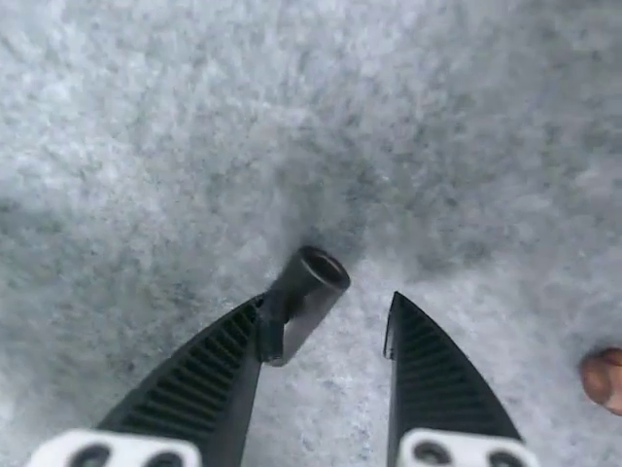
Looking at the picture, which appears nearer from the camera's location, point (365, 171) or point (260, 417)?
point (365, 171)

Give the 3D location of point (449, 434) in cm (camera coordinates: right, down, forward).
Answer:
(2.5, 3.6, 7.7)

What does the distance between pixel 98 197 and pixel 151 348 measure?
5.2 cm

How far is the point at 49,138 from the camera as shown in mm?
121

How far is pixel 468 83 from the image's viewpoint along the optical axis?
0.359ft

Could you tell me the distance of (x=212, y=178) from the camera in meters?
0.122

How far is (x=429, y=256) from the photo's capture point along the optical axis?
0.425 ft

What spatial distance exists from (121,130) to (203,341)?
0.198ft

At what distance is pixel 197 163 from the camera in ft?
0.395

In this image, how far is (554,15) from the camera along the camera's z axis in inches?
4.03

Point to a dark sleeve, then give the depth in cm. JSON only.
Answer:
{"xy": [303, 298], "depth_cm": 12.4}

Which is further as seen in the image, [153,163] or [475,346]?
[475,346]

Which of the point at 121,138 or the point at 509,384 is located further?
the point at 509,384

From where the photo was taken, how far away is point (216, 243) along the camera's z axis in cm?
13.0

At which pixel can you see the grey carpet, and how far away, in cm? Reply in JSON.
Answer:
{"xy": [146, 146], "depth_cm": 12.0}

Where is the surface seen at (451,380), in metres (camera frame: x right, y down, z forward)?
(0.030, 0.032, 0.093)

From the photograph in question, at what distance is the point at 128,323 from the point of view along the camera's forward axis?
0.141 meters

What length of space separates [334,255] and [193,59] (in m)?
0.065

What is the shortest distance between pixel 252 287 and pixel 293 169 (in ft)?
0.130
